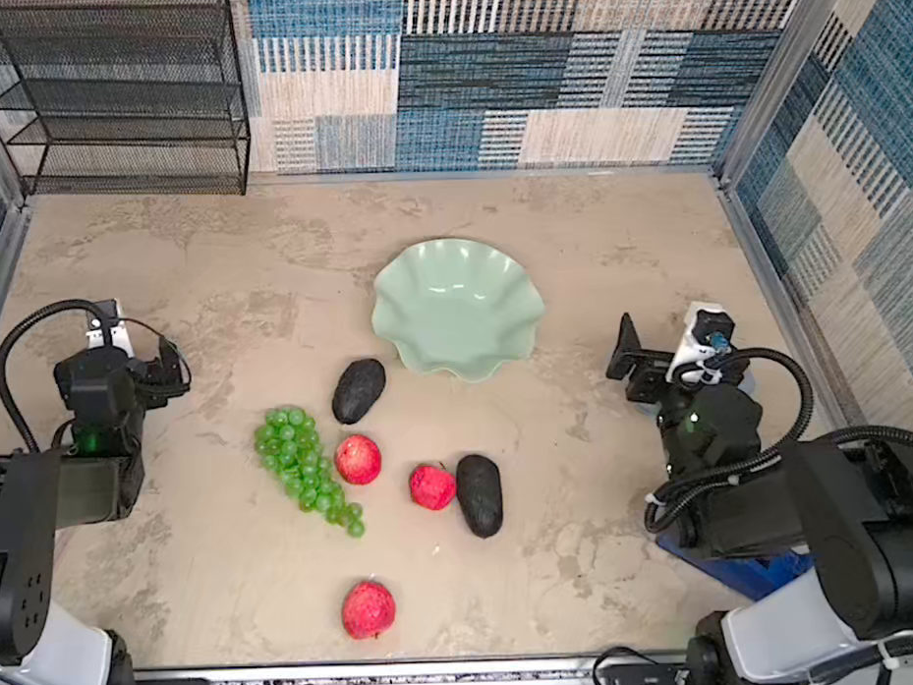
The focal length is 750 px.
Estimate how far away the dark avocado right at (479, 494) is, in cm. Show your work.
Edges: (479, 453), (479, 536)
True size ≈ 9.0 cm
Apparent size = 536 - 453 = 83 px
Distance = focal length * true size / apparent size = 750 * 9.0 / 83 = 81.3 cm
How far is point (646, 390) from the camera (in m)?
0.840
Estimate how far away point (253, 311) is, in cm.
107.0
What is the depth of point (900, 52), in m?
0.886
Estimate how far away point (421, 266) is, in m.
1.067
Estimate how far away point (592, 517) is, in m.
0.872
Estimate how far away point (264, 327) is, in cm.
105.0
